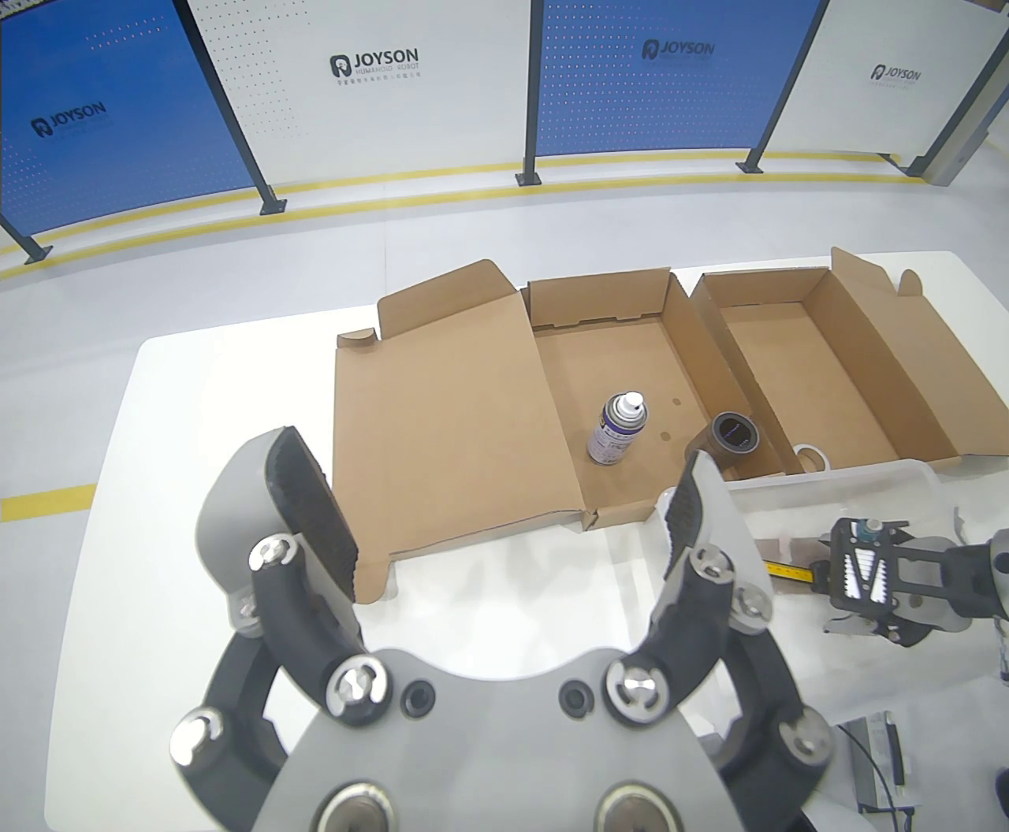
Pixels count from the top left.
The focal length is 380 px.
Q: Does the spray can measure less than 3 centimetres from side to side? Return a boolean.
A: false
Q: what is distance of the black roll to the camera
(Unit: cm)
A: 41 centimetres
